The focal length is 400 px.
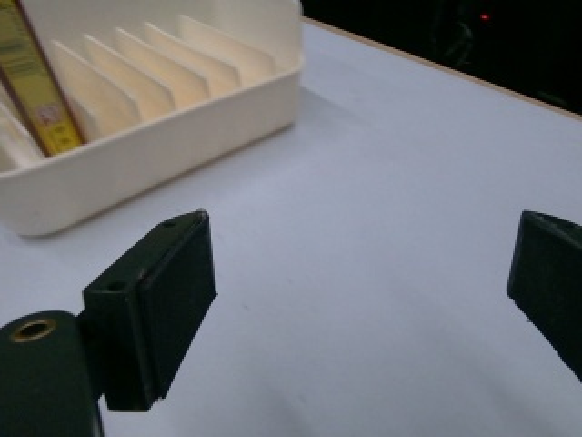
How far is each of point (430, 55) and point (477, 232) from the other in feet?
5.498

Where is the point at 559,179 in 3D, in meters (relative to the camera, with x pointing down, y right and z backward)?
(-0.029, 0.197, -0.273)

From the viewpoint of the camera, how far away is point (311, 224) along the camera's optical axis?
0.244m

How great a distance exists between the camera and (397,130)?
12.75 inches

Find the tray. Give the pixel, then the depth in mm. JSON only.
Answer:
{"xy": [150, 153], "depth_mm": 247}

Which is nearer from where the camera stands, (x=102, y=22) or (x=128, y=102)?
(x=128, y=102)

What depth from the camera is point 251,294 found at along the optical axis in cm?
20.8

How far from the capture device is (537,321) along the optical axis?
0.086 m

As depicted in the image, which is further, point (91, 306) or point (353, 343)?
point (353, 343)

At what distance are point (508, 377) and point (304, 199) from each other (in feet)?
0.503

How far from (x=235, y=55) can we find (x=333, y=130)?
0.096m

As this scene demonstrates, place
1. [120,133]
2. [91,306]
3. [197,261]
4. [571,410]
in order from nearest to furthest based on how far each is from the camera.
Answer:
[91,306] → [197,261] → [571,410] → [120,133]

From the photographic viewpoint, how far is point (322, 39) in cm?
48.2

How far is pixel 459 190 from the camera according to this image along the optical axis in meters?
0.265

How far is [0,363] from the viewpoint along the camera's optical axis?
0.189 feet

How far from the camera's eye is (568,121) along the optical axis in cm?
33.3

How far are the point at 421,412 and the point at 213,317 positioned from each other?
10.4 cm

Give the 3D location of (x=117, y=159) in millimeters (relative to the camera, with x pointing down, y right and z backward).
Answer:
(-34, -98, -234)

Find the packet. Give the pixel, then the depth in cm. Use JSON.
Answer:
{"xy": [20, 68], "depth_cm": 20.5}
